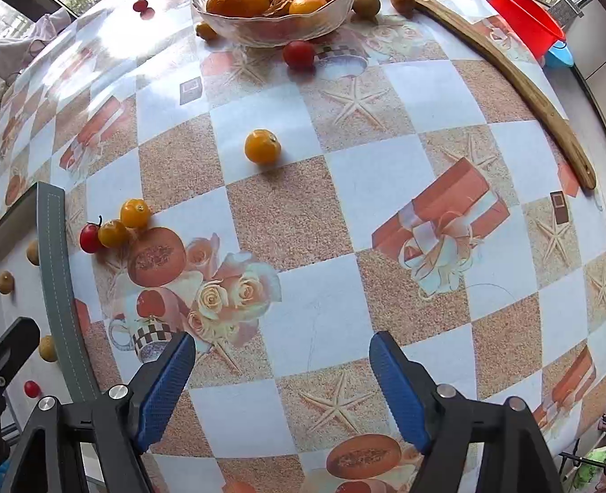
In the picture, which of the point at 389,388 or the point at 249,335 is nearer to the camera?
the point at 389,388

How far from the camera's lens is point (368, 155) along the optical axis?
0.540ft

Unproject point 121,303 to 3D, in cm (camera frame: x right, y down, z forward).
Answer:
(-13.7, 4.2, 17.3)

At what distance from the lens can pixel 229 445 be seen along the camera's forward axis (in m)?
0.16

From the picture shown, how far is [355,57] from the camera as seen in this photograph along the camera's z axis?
0.17 m

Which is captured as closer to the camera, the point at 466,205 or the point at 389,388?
the point at 389,388

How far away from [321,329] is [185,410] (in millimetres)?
119

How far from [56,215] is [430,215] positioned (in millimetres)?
304

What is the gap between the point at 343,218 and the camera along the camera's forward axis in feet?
0.54

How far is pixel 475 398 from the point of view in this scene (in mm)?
143

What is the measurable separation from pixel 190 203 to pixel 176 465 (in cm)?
21.5

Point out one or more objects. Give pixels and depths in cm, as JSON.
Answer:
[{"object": "lone orange-yellow tomato", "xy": [263, 146], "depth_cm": 15.3}]

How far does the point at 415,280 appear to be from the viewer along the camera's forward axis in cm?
15.6

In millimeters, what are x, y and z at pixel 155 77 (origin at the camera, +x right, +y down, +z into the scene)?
(-128, -157, 188)

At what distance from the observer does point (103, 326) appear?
0.17 metres

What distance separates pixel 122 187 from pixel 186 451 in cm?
21.9

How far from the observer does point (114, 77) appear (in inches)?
7.68
